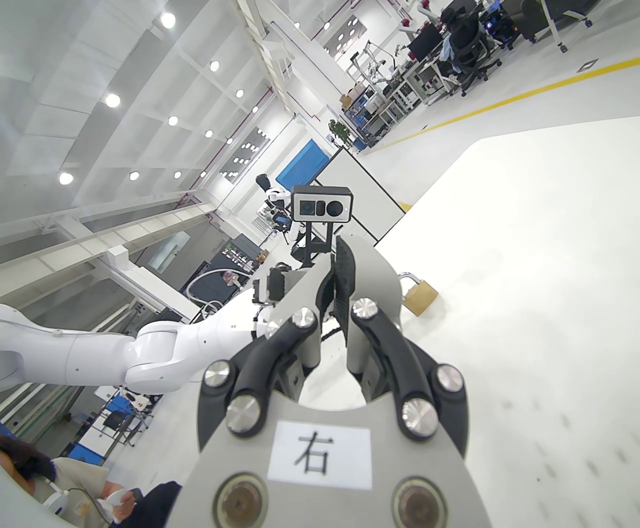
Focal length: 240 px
Input: what's the real distance the padlock near [421, 297] to pixel [442, 333]
(in meters)
Output: 0.057 m
Input: what's the real distance pixel [363, 264] to pixel [551, 213]
(in meters)
Output: 0.310 m
Input: what's the real distance pixel [407, 492] to pixel [246, 389]
(in meters)
Output: 0.048 m
Input: what's the real distance pixel [534, 306] to pixel [275, 448]
(in meters)
Output: 0.276 m
